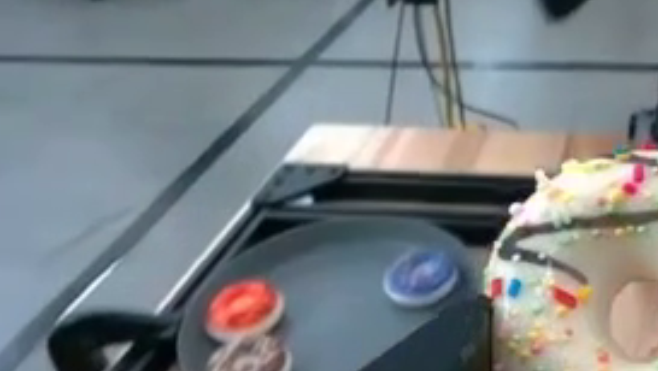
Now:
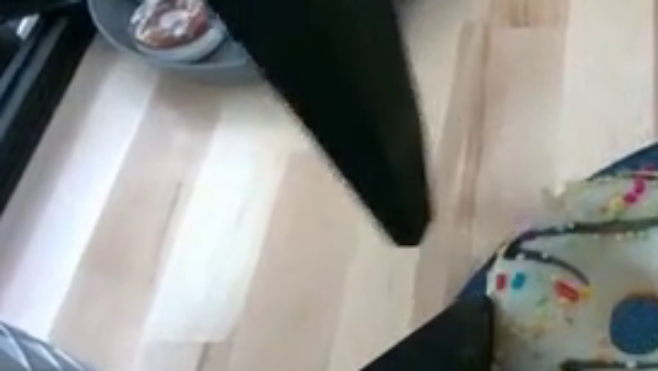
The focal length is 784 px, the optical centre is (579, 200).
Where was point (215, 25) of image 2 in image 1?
[283, 369]
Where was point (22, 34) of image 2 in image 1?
[113, 359]
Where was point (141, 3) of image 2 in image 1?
[221, 346]
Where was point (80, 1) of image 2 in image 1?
[171, 336]
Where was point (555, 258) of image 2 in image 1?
moved
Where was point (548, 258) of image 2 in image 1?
moved
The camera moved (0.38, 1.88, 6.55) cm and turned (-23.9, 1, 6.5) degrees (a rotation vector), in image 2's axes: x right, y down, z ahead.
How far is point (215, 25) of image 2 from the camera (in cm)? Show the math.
In image 1: (283, 369)
Lens distortion: small
Corrected for the turn = (283, 369) rotated by (23.9, -1, -6.5) degrees = (273, 71)
Parallax in x = 273 − 215 = 58 px
Pixels from centre = 273 − 579 = -306 px
Depth = (focal length × move right − pixels from centre × move ahead) ÷ parallax = (784 × 0.38 − (-306) × 6.55) ÷ 58 = (297.92 − (-2004.3)) ÷ 58 = 2302.22 ÷ 58 = 39.7 cm
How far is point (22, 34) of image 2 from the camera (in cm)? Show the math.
In image 1: (113, 359)
Lens distortion: too large to triangulate
Depth ≈ 43.0 cm
